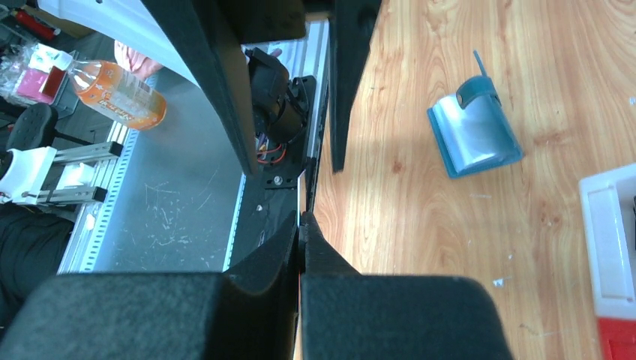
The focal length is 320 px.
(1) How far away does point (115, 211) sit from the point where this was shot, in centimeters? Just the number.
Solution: 66.5
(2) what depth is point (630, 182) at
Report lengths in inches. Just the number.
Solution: 10.5
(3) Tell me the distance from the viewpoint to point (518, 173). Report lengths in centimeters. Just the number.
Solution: 35.3
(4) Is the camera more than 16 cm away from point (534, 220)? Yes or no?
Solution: Yes
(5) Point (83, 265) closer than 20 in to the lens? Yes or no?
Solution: No
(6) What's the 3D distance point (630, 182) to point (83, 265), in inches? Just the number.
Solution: 33.2
